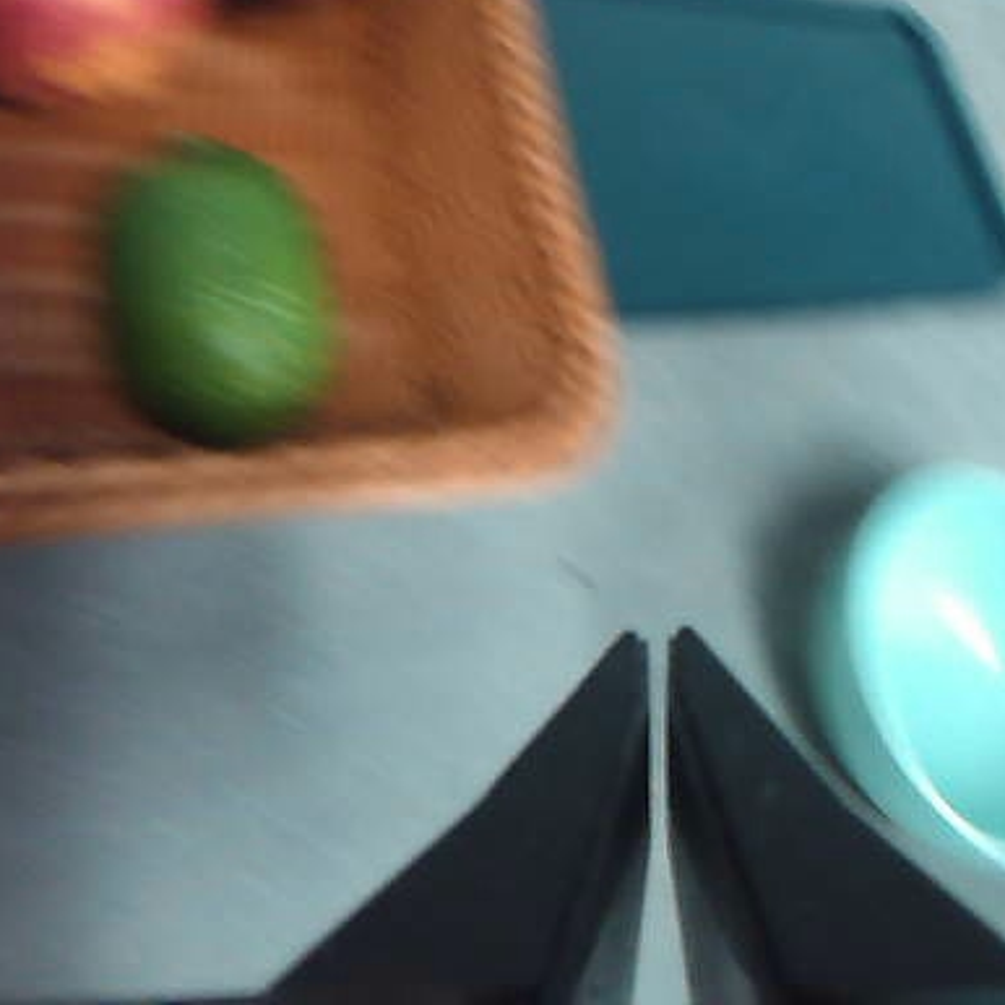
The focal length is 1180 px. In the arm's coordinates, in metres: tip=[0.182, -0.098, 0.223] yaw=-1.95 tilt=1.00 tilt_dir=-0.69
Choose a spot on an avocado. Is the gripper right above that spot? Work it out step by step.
Avocado: at (217, 292)
Spot straight below the gripper: (284, 939)
Offset right in the image ≈ -0.049 m
Offset up in the image ≈ 0.127 m
Image right, in the arm's axes = (cos(yaw), sin(yaw)) = (cos(-1.95), sin(-1.95)) = (-0.370, -0.929)
Image up, in the arm's axes = (-sin(yaw), cos(yaw)) = (0.929, -0.370)
Move = offset right × image right + offset up × image up = -0.049 × (-0.370, -0.929) + 0.127 × (0.929, -0.370) = (0.136, -0.001) m
New position = tip + move = (0.182, -0.098) + (0.136, -0.001) = (0.318, -0.099) m
Length of the move = √(0.136² + (-0.001)²) = 0.136 m
Lined up (within 0.02 m)? 0.136 ≥ 0.02, so no
